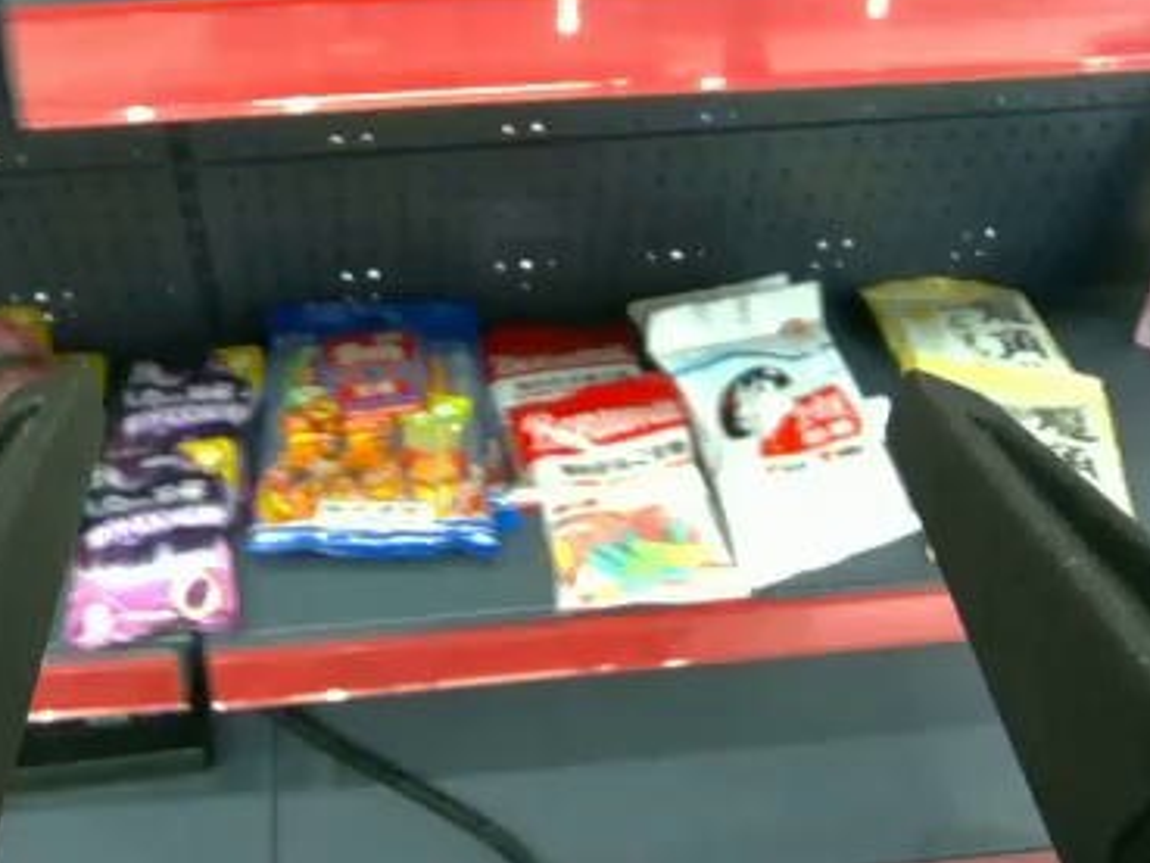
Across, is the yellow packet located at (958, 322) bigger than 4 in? yes
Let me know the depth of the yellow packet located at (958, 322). about 32.5 in
